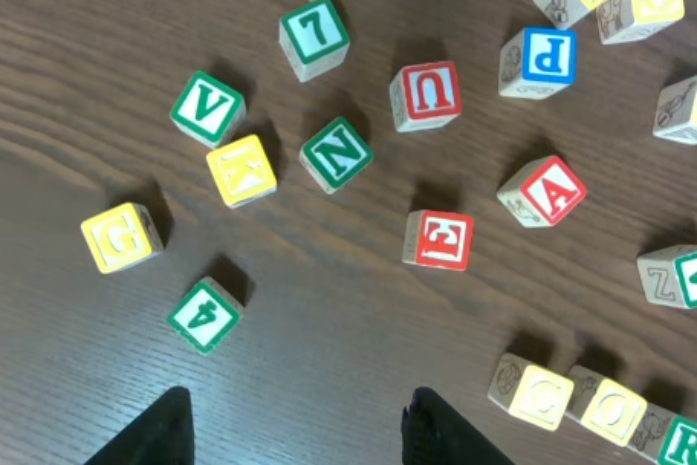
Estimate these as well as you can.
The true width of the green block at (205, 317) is 30 mm.
